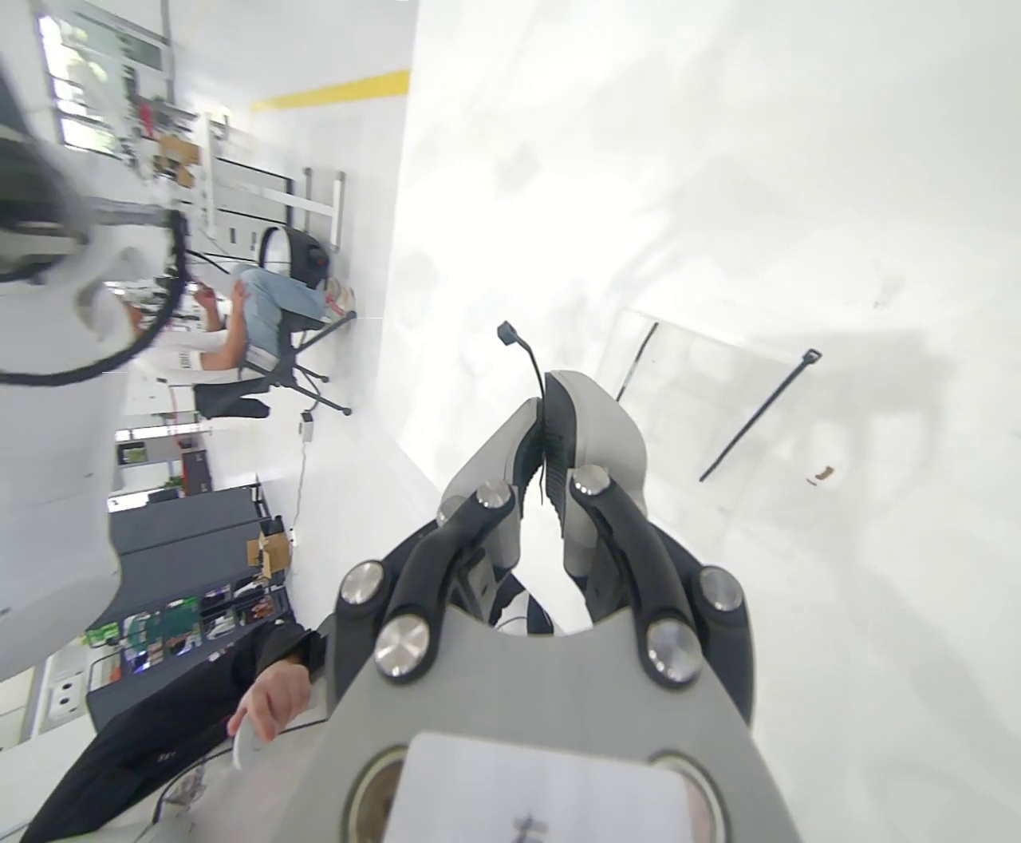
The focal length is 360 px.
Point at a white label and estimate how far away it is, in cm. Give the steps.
Position in the image: (463, 789)
Endpoints: (399, 787), (684, 787)
Size in the image = 684 - 399 = 285 px
Real size ≈ 3.7 cm
Distance from the camera = focal length · real size / size in the image = 360 · 3.7 / 285 = 4.7 cm
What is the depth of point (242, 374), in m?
1.99
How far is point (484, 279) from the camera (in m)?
0.32
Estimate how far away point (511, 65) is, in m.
0.29
